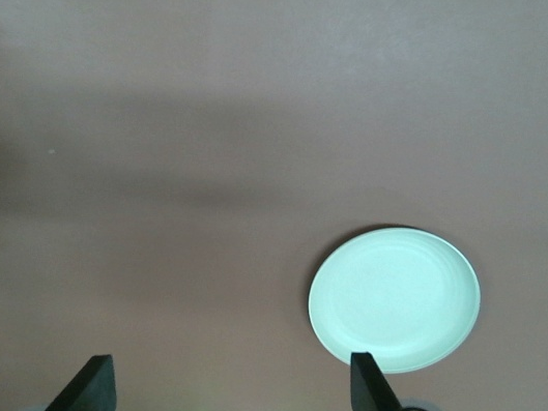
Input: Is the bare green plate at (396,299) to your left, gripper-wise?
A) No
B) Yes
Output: A
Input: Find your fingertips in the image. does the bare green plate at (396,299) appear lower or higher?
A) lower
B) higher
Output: B
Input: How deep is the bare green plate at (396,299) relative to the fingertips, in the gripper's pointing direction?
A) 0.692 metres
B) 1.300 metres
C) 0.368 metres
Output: C
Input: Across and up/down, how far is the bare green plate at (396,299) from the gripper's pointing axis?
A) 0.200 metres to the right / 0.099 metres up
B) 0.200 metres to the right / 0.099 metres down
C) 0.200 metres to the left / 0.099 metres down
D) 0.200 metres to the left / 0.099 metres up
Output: B
